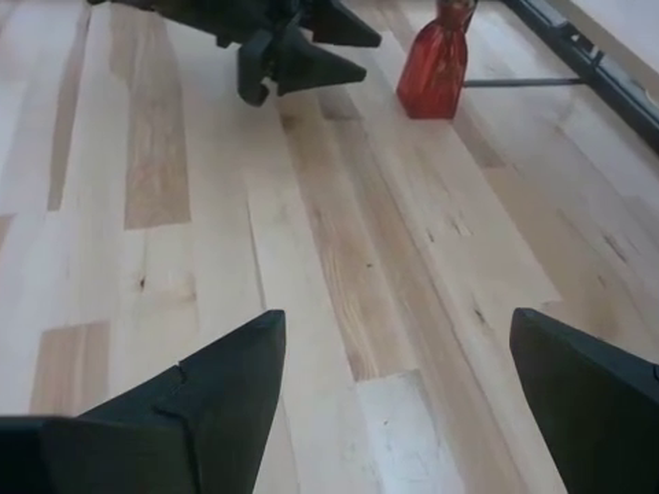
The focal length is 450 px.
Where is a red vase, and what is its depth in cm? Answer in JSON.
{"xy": [437, 65], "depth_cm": 42.7}
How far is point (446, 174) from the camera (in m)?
0.411
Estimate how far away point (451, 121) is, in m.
0.467
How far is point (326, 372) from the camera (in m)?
0.275
